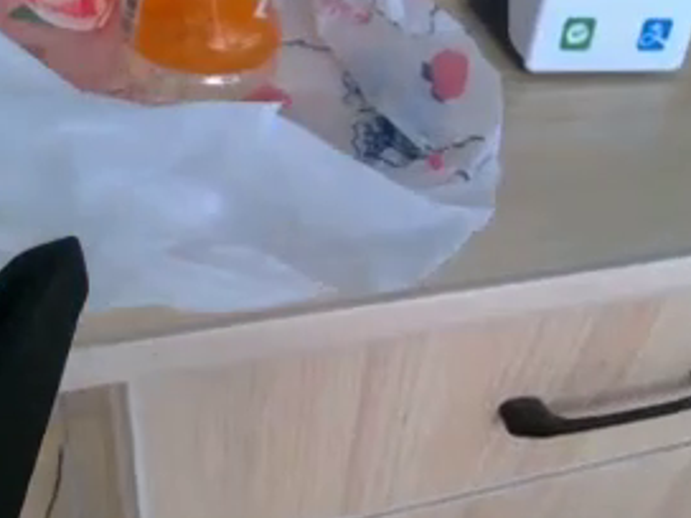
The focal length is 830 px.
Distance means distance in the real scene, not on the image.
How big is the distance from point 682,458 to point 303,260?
1.068 ft

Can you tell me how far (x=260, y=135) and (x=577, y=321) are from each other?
188 mm

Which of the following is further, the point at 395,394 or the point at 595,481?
the point at 595,481

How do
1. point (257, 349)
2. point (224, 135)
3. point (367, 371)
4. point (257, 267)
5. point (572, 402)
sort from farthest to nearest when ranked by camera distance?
point (572, 402)
point (367, 371)
point (257, 349)
point (257, 267)
point (224, 135)

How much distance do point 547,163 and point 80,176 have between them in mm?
240

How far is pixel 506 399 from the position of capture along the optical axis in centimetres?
37.2

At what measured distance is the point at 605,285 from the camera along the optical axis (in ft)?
1.096

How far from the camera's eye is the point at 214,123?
210 millimetres

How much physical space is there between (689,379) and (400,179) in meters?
0.195

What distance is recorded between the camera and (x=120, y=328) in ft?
0.903

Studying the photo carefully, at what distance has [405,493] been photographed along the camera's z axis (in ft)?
1.313

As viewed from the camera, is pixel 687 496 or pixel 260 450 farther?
pixel 687 496

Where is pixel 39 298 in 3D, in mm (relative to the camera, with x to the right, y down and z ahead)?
(-41, 6, 113)

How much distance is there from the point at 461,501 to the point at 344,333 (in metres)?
0.162

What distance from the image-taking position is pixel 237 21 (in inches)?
14.25

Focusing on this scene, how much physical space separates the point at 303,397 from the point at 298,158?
132mm

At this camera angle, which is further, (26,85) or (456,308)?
(456,308)

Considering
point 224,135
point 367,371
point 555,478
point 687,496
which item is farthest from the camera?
point 687,496

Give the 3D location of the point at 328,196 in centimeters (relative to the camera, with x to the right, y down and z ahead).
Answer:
(-0.4, -1.6, 22.8)

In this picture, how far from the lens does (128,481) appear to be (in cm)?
33.8

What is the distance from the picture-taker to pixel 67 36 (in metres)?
0.343

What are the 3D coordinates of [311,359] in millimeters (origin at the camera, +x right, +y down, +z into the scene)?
(-12, 39, 313)

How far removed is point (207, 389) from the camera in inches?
12.12
